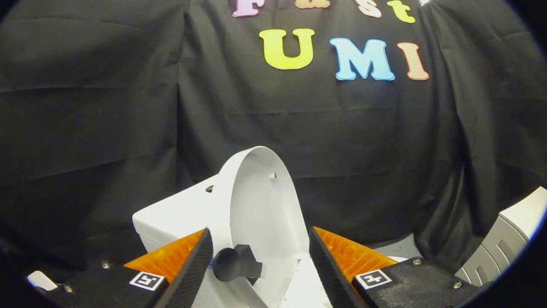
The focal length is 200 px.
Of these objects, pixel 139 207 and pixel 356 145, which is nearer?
pixel 139 207

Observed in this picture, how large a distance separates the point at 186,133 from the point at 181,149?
4.32 inches

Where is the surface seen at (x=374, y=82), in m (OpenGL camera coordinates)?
(0.593, 0.469, -1.022)

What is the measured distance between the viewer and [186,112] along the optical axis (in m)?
0.997

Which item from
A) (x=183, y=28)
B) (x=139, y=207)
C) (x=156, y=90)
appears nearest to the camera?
(x=139, y=207)

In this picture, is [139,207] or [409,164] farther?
[409,164]

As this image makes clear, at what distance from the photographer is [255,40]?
105.8 cm

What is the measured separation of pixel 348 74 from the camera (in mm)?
1038

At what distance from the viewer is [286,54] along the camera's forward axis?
3.503ft

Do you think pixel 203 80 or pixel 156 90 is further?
pixel 203 80

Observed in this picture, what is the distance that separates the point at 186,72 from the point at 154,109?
0.327 m

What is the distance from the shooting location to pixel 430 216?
0.967m

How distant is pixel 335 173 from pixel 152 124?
3.170 feet

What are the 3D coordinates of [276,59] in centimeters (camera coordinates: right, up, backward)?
(2.4, 61.8, -106.3)

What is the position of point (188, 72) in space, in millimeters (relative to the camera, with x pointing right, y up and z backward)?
(-476, 527, -1002)

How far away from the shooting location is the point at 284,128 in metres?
1.058

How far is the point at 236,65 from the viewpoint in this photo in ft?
3.411

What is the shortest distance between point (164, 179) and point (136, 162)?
190mm

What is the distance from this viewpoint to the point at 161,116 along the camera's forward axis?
0.902 m

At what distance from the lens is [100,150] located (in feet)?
1.953

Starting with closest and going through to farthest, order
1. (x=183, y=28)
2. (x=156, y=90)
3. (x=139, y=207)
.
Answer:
(x=139, y=207)
(x=156, y=90)
(x=183, y=28)

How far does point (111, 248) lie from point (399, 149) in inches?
60.65

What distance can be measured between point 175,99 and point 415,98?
1406mm
